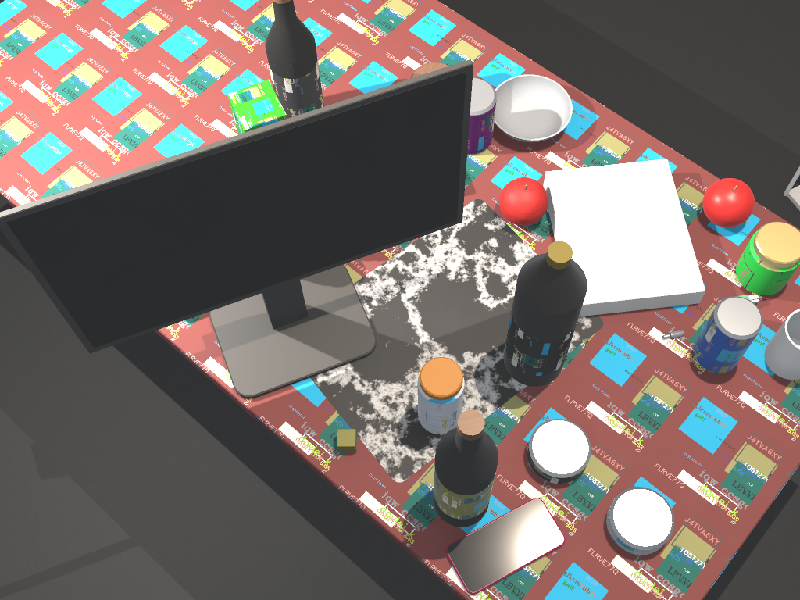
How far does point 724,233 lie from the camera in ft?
5.070

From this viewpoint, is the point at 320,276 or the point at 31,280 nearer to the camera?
the point at 320,276

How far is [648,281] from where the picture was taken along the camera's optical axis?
146.2cm

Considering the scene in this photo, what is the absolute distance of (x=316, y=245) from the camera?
1.297 m

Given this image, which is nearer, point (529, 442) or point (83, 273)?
point (83, 273)

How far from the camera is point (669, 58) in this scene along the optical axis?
104.50 inches

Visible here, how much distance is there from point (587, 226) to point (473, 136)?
234 millimetres

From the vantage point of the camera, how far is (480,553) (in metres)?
1.315

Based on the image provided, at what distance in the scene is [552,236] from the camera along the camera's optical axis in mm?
1548

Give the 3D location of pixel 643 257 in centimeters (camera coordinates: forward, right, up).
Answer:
(148.1, 36.4, 6.4)

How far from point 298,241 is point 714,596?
1.260m

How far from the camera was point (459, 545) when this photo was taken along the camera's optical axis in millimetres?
1320

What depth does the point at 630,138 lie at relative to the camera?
5.355 feet

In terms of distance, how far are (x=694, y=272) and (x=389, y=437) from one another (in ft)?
1.688

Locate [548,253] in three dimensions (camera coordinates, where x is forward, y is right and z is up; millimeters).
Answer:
(1175, 177, 55)

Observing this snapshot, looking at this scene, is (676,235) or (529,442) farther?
(676,235)

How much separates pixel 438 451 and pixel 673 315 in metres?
0.493
